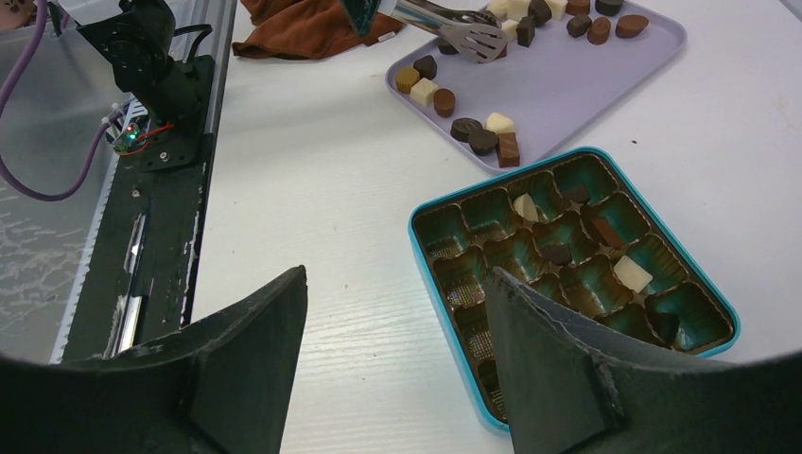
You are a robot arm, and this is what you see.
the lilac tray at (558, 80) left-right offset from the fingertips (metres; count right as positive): +0.184
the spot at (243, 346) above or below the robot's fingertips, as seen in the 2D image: below
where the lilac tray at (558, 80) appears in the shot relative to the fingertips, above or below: above
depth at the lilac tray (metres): 0.467
